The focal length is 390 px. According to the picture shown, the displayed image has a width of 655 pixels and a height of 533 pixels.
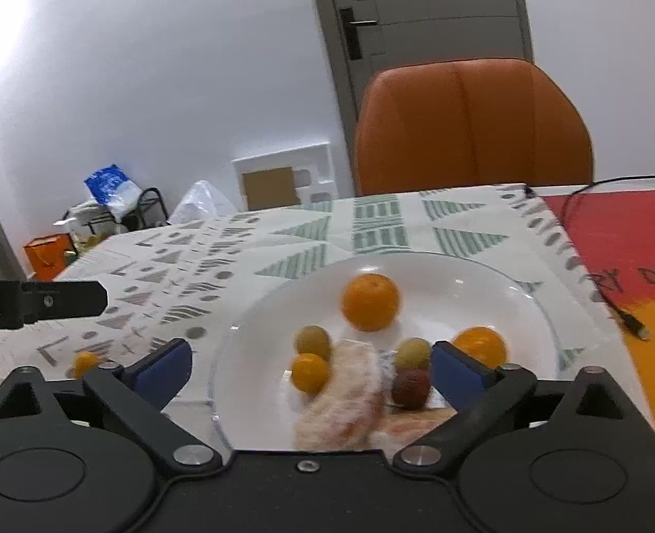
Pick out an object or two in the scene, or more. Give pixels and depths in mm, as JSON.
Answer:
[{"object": "plate", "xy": [479, 271], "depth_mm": 261}]

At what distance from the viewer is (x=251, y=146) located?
1.716 m

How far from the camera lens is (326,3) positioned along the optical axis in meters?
1.337

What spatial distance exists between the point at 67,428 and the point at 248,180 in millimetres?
1769

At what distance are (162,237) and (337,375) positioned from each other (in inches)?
16.41

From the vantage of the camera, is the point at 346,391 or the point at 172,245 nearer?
the point at 346,391

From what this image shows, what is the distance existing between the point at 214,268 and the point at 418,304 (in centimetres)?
23.6

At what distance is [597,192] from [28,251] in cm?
293.2

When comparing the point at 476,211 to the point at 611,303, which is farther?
the point at 476,211

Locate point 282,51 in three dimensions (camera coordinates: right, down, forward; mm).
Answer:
(-186, -916, 1472)

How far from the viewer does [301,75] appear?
152.0cm

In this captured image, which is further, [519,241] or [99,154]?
[99,154]

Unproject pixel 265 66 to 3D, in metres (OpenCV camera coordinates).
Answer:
(-0.262, -0.868, 1.514)

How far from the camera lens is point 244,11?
1386 millimetres

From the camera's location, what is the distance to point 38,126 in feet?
5.766

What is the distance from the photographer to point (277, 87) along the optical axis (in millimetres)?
1558

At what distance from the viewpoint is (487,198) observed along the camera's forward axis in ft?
1.439

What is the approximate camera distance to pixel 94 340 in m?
0.328
